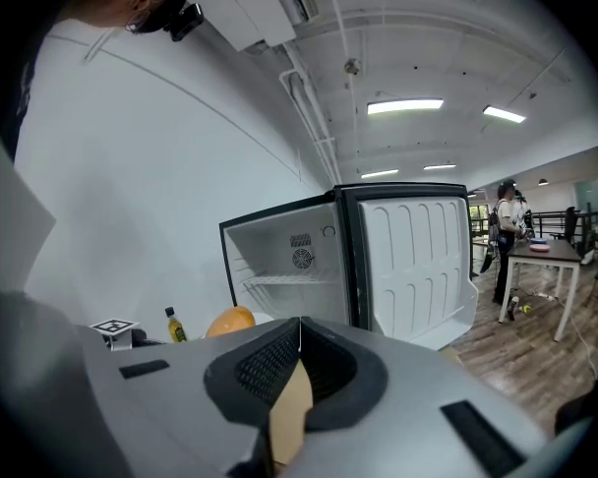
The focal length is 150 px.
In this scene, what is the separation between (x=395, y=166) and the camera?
11.770 ft

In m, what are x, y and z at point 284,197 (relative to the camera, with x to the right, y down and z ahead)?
(-0.160, -0.466, 1.620)

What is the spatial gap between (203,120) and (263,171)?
2.136 feet

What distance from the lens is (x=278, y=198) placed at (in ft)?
4.863

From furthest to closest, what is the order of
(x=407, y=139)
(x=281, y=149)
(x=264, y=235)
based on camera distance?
1. (x=407, y=139)
2. (x=281, y=149)
3. (x=264, y=235)

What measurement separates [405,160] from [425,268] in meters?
4.794

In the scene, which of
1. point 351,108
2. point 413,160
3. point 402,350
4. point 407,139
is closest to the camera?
point 402,350

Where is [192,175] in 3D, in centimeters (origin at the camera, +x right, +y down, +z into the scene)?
(-53.5, -31.9, 62.5)

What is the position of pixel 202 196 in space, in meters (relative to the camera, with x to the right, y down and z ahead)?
(-0.498, -0.221, 0.676)

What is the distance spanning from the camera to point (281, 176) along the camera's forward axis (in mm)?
1611

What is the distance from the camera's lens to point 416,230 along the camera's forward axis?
0.271 meters

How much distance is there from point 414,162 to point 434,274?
15.955 feet

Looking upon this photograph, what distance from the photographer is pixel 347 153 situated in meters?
3.613

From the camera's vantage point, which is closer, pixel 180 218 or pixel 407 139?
pixel 180 218

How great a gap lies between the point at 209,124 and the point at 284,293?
1.067m

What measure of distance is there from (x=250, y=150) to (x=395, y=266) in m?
1.287

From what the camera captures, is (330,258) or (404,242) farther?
(330,258)

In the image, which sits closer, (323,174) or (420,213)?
(420,213)

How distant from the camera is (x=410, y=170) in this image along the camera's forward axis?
3.519m

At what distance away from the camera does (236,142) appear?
37.21 inches

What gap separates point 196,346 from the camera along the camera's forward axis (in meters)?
0.056

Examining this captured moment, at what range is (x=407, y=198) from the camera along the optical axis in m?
0.268

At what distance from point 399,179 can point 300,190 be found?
350.0 cm
